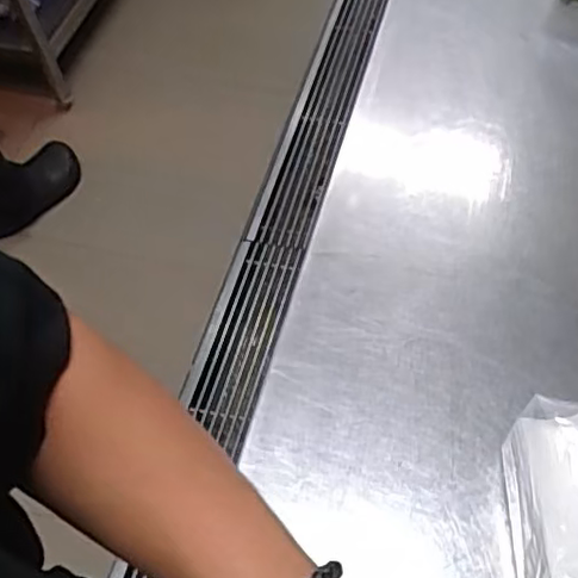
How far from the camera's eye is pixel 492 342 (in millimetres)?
517

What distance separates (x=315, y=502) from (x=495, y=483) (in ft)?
0.394

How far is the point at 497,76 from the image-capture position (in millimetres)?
708

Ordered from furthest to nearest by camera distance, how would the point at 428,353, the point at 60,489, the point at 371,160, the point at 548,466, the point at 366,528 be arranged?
the point at 371,160 → the point at 428,353 → the point at 366,528 → the point at 548,466 → the point at 60,489

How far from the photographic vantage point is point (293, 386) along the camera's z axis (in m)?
0.515

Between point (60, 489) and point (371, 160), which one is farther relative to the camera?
point (371, 160)

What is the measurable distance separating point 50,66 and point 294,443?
6.010 ft

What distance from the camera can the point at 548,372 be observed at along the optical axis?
1.628ft

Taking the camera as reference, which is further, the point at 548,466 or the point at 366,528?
the point at 366,528

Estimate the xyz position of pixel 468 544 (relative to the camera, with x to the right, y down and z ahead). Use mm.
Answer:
(115, 164, 433)

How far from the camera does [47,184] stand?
188.2cm

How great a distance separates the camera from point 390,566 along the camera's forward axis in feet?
1.420

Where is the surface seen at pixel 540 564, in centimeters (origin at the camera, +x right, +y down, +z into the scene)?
(13.7, 15.1, 36.3)

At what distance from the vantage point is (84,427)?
1.083 feet

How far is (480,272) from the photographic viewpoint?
558 mm

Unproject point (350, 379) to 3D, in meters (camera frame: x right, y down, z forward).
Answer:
(0.046, 0.066, 0.513)

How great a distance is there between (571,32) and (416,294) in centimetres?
38.1

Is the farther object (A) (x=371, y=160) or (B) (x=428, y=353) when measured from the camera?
(A) (x=371, y=160)

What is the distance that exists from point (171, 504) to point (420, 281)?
30.2cm

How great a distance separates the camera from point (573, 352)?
503 millimetres

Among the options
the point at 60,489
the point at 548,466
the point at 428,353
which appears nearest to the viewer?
the point at 60,489

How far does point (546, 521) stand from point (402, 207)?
0.316m

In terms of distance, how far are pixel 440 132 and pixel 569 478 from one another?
375 millimetres
